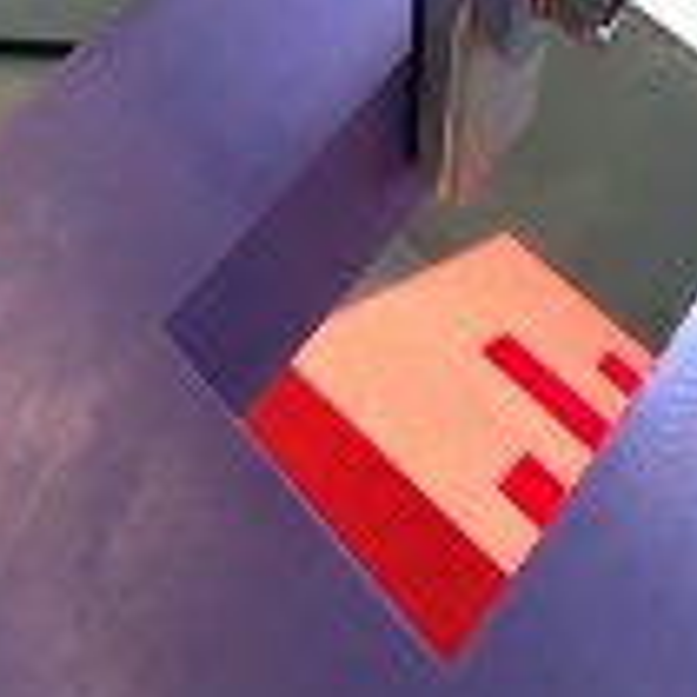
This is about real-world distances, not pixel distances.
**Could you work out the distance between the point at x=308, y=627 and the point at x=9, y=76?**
Around 375mm, point to point.

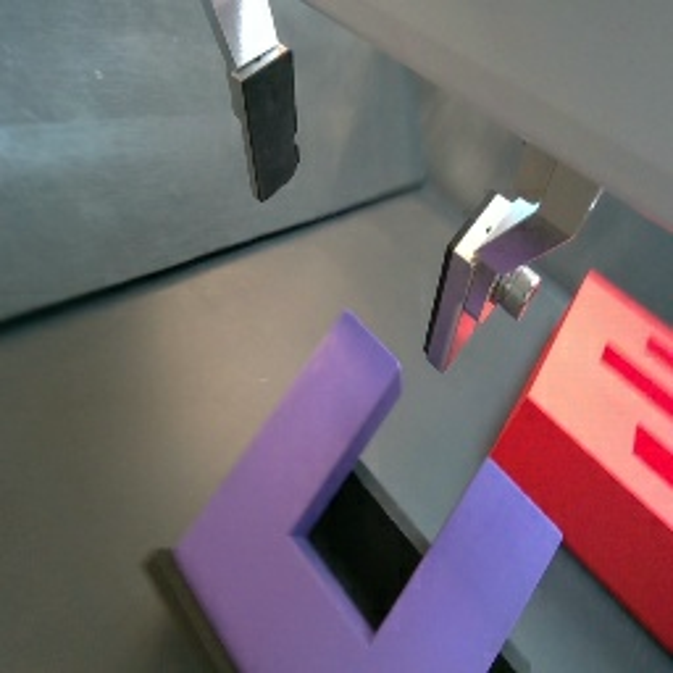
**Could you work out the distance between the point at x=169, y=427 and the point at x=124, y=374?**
Around 38mm, point to point.

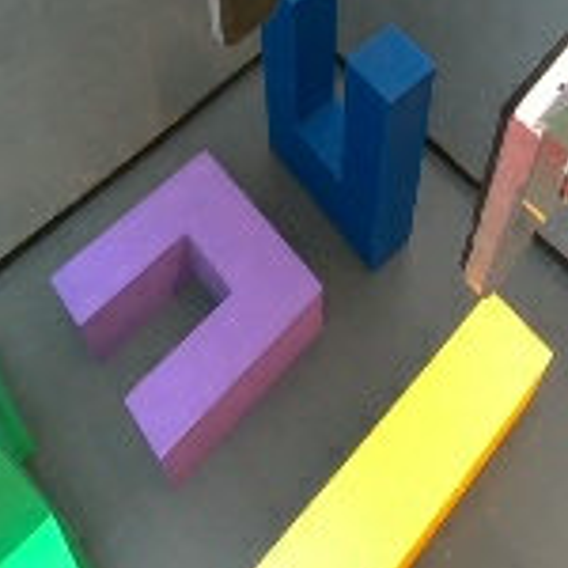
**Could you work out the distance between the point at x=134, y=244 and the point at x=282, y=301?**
Around 83mm, point to point.

